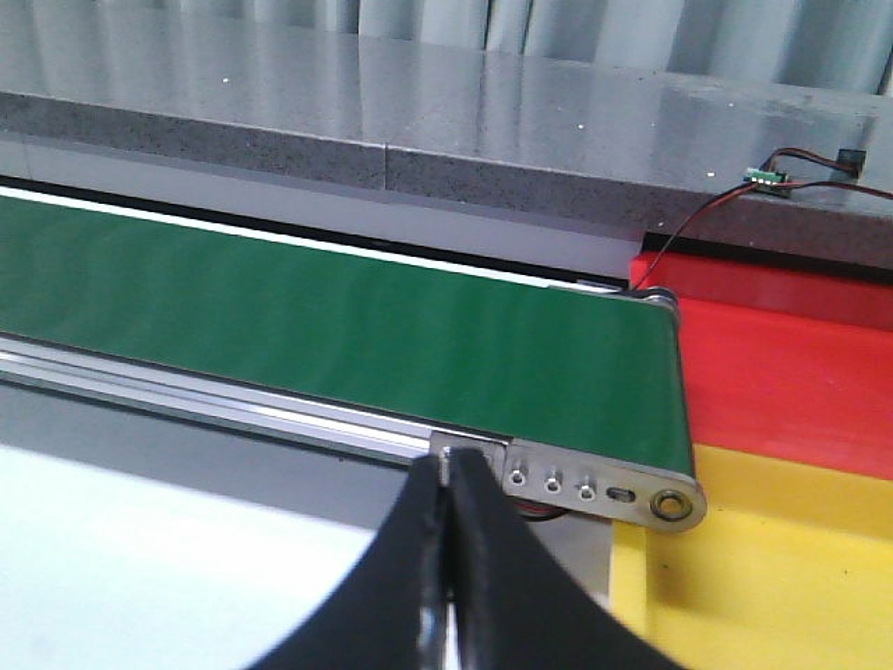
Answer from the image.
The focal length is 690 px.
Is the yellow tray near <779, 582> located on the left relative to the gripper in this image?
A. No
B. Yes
A. No
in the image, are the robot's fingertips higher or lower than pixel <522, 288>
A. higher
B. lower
B. lower
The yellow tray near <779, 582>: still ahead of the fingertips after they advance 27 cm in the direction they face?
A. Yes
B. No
B. No
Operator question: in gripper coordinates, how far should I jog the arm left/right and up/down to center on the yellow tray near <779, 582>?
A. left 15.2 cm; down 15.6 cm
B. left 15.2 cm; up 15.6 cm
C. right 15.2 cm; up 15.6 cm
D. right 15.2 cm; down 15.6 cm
D. right 15.2 cm; down 15.6 cm
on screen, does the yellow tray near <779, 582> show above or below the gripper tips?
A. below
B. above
A. below
